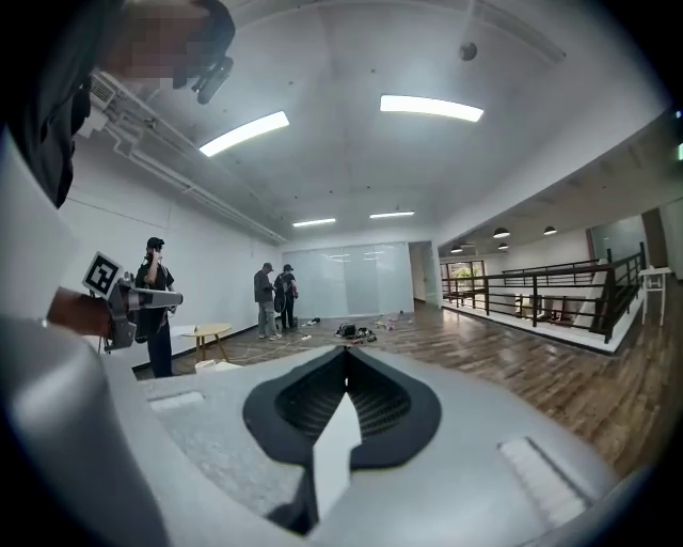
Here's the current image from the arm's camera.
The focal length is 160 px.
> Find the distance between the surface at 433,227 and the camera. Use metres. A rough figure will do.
4.90
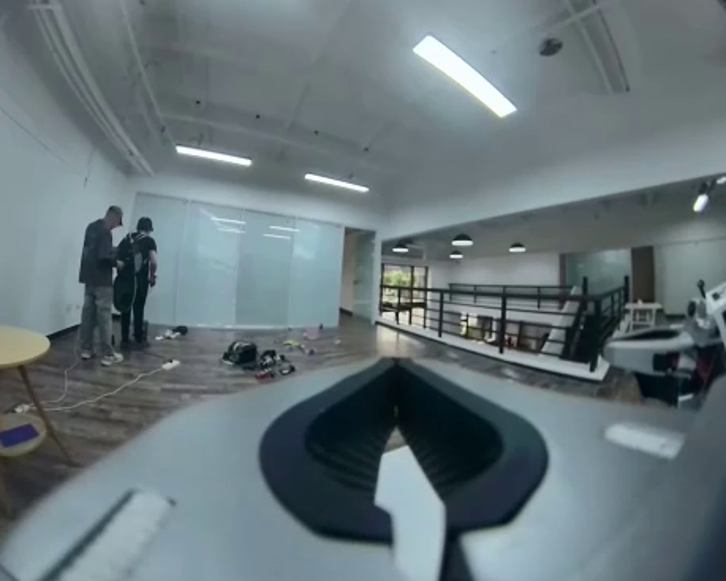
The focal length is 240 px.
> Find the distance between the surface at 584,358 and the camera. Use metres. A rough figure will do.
2.54
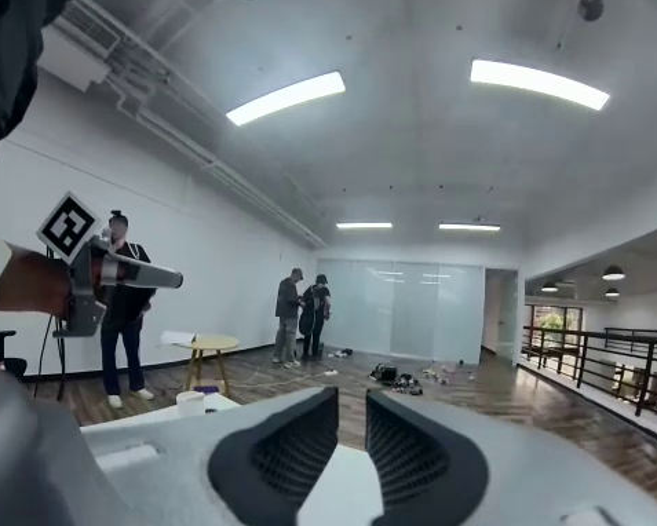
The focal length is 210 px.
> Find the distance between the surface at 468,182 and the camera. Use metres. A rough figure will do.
3.38
